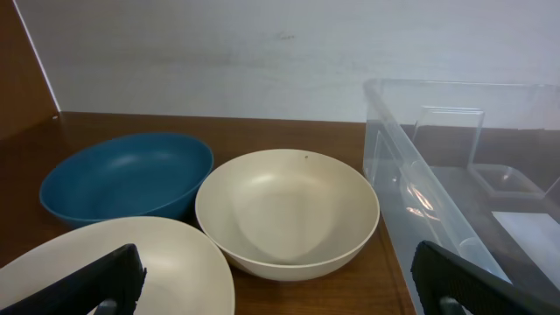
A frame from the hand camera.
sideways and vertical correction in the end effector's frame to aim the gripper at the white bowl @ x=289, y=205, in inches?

right: 0.4in and down: 5.8in

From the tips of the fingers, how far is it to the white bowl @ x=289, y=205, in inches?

11.0in

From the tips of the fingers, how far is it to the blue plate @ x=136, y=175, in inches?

15.6in

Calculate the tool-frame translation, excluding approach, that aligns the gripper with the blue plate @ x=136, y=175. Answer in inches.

left: 8.6in and down: 5.5in

